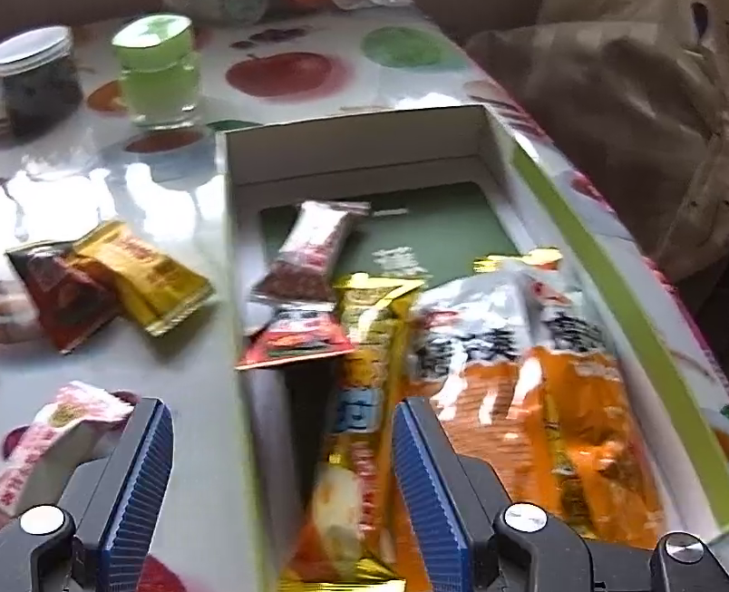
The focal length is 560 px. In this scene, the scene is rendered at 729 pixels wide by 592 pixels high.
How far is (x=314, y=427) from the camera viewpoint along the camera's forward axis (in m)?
0.196

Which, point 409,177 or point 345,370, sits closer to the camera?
point 345,370

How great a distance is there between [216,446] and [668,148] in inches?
21.59

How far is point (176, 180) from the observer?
0.302 meters

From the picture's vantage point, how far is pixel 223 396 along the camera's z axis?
0.207 metres

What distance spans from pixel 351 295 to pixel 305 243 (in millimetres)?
32

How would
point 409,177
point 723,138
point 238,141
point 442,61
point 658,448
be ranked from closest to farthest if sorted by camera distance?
point 658,448
point 238,141
point 409,177
point 442,61
point 723,138

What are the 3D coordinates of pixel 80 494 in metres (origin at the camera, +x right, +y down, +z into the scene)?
(-0.046, 0.034, 0.079)

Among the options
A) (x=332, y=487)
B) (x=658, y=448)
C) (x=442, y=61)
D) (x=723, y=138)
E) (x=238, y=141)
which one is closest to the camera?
(x=332, y=487)

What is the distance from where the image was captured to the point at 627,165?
1.791ft

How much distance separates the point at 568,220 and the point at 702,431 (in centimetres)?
11.0

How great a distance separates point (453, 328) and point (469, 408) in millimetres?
36

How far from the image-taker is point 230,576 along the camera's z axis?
0.528 feet

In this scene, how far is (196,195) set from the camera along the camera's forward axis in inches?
11.56

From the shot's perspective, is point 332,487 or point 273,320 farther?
point 273,320

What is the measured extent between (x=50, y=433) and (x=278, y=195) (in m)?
0.167

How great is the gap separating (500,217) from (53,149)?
0.960ft

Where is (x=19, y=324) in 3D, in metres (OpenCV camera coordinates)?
(-0.160, 0.015, 0.225)

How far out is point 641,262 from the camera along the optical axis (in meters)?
0.262

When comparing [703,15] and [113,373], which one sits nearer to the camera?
[113,373]

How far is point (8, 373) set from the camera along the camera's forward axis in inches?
8.11

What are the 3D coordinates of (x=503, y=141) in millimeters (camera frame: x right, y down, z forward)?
(75, -79, 280)

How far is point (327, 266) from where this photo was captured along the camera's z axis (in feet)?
0.750
